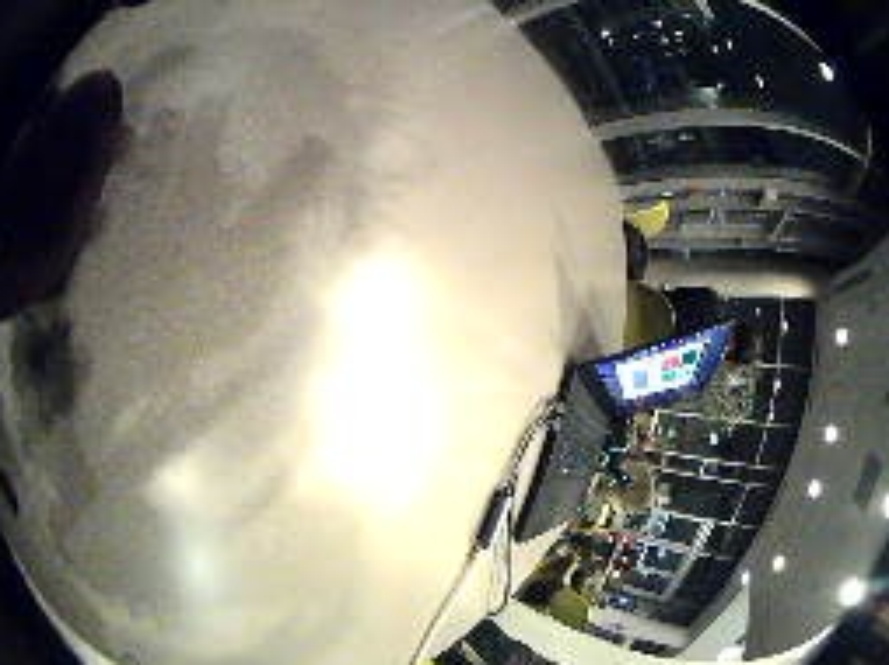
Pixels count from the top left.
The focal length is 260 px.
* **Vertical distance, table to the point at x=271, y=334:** 0.0 inches
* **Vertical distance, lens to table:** 5.1 inches
